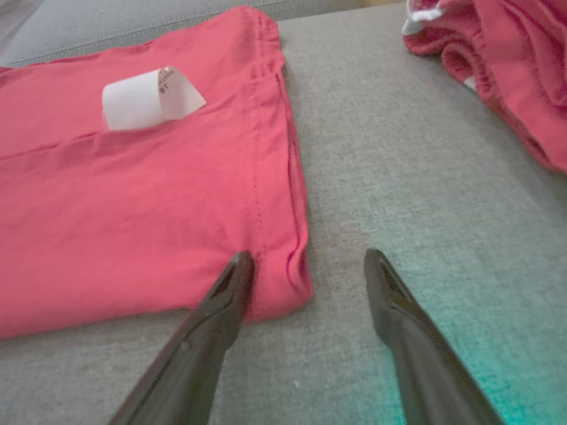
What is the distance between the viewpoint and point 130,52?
23.2 centimetres

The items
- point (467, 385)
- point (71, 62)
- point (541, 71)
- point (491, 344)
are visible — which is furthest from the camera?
point (71, 62)

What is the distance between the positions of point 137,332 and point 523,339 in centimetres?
11.7

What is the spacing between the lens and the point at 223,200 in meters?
0.112

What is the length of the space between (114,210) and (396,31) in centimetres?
20.8

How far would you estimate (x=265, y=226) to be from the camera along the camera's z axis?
102 millimetres

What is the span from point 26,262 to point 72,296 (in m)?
0.030

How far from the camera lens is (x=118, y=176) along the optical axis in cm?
13.0

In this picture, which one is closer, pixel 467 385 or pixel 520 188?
pixel 467 385

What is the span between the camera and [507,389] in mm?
69

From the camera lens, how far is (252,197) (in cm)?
11.0

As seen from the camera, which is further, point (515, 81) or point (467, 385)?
point (515, 81)

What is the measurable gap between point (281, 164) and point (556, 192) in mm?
106

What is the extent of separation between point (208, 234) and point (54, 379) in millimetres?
64

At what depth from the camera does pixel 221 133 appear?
136 millimetres

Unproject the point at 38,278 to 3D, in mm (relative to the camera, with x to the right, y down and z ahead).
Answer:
(-86, 23, 104)

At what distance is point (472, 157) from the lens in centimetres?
11.7

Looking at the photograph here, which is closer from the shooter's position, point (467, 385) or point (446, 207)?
point (467, 385)

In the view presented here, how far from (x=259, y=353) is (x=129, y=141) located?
112 millimetres

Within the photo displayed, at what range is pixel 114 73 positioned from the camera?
20.8cm

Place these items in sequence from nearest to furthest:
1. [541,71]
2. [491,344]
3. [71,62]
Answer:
1. [491,344]
2. [541,71]
3. [71,62]

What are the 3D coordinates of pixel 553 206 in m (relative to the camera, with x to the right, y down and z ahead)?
(0.099, -0.003, 0.099)

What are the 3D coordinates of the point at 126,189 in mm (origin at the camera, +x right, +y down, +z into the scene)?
(-64, -9, 124)
